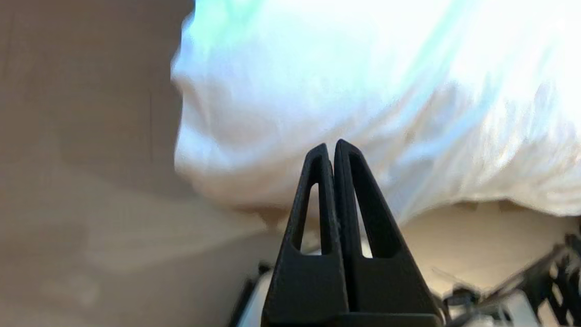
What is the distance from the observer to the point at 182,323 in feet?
2.39

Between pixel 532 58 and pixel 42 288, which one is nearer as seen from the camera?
pixel 532 58

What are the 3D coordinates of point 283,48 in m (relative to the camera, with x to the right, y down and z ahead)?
(-0.007, -0.143, 0.413)

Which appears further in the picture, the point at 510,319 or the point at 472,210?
the point at 472,210

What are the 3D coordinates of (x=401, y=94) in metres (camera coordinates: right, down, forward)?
(0.156, -0.097, 0.458)

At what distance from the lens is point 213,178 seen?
0.53 meters

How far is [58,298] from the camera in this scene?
66.0 centimetres

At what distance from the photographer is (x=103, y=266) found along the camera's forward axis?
708mm

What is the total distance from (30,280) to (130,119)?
404 millimetres

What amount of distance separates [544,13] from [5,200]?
1.09 meters

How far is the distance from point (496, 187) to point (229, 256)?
655 millimetres

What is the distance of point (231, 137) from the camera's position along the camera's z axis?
47.0 cm

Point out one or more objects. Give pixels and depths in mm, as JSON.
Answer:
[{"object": "duvet", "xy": [384, 81], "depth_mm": 446}]

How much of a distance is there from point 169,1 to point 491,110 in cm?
95.2

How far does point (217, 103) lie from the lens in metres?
0.44

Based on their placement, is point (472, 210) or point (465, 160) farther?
point (472, 210)

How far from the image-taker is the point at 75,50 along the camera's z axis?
2.811 ft

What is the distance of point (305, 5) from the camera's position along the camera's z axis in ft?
1.33
